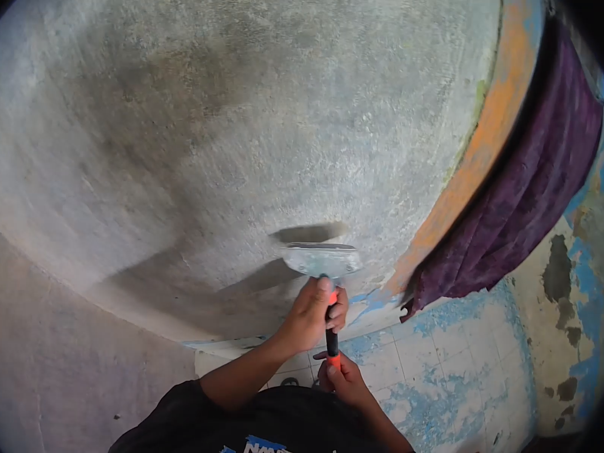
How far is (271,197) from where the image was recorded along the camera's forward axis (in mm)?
260

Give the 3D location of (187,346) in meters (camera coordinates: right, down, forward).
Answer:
(-0.474, 0.506, 0.794)

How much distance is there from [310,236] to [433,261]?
1.190 feet

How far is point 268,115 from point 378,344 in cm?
162.0

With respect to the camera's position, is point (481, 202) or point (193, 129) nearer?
point (193, 129)

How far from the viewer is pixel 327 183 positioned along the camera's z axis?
0.855 ft

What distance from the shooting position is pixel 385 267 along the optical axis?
0.507 meters

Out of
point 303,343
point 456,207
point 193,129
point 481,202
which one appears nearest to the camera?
point 193,129

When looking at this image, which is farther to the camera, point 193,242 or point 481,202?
point 481,202

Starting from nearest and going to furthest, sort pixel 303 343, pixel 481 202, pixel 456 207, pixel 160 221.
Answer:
pixel 160 221
pixel 303 343
pixel 481 202
pixel 456 207

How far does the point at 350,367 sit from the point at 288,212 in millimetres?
305

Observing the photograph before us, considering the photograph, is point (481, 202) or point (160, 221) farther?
point (481, 202)

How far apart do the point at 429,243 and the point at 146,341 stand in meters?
0.850

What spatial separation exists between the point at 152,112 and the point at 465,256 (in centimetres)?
59.2

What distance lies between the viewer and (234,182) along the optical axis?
0.756ft

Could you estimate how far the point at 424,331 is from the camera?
1426mm

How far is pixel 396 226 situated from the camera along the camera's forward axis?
373 millimetres

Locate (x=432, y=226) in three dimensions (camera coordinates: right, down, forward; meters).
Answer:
(0.257, -0.003, 0.407)

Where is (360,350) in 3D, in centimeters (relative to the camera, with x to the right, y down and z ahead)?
(40.9, 83.1, 138.6)

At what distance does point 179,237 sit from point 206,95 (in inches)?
7.66

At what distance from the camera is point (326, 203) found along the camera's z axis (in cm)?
29.1

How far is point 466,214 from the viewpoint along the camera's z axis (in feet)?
1.244

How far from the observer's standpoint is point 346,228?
0.343 metres
